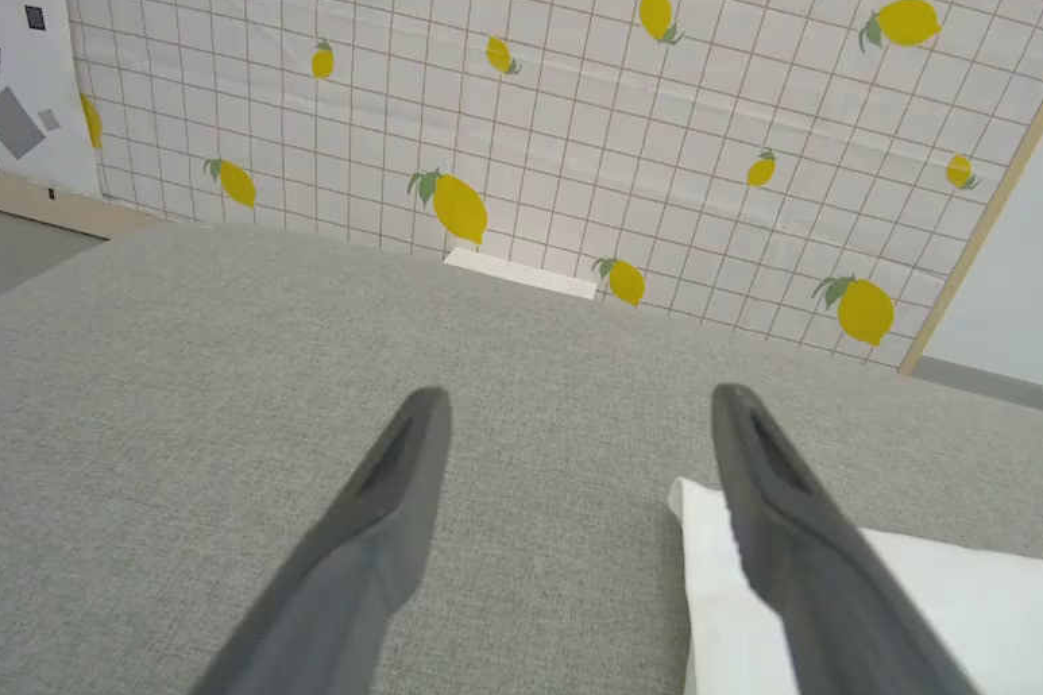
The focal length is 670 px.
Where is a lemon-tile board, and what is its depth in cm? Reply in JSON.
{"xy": [684, 99], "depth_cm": 82.4}
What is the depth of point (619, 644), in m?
0.226
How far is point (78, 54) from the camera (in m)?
0.916
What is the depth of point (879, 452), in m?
0.346
